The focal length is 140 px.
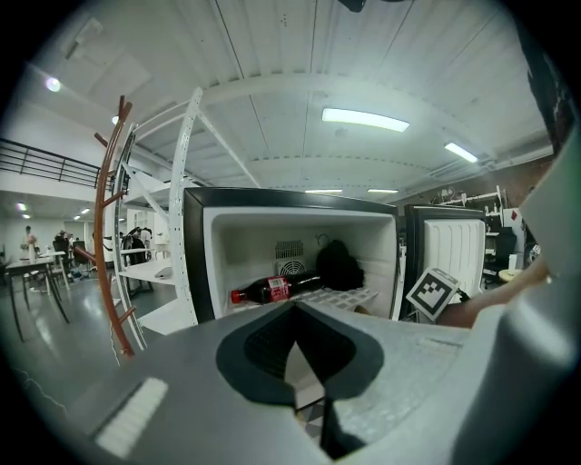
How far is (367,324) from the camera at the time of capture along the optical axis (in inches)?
2.29

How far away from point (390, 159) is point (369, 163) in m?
0.570

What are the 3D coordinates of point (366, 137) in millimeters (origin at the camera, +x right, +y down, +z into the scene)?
(1403, -1803, 2061)

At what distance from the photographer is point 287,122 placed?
1.785 metres

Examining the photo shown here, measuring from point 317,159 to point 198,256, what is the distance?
3422mm

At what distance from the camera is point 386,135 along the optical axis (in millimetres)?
1907

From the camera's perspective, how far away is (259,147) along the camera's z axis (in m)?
2.453

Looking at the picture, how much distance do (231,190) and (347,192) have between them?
16.624 ft

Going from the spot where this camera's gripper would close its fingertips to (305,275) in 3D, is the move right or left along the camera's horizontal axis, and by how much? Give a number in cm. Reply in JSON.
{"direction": "right", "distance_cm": 3.0}

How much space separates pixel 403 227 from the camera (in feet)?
0.883

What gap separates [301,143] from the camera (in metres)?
2.359

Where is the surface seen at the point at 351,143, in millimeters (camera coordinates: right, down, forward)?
(1198, -1801, 2291)

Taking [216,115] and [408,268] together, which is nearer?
[408,268]

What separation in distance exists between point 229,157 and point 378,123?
1.783 m

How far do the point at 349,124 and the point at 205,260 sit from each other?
265.0 centimetres

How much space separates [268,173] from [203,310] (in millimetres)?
4014

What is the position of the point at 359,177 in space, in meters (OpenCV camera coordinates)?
(2.178, -1.787, 3.899)

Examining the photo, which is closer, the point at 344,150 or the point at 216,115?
the point at 216,115

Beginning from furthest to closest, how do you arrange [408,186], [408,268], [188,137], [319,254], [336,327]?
[408,186], [188,137], [319,254], [408,268], [336,327]

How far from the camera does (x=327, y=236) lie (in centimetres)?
45.0

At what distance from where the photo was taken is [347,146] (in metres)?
2.422

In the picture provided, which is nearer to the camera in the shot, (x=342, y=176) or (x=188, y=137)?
(x=188, y=137)

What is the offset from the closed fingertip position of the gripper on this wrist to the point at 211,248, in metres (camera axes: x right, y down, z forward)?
(-0.091, -0.038, 0.021)

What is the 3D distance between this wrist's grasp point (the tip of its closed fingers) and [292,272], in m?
0.275

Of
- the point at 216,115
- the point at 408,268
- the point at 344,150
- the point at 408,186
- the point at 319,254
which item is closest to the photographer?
the point at 408,268

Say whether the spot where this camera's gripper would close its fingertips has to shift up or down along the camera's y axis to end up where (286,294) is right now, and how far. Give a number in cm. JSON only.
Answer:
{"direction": "down", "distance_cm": 8.8}

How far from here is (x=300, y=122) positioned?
1.790m
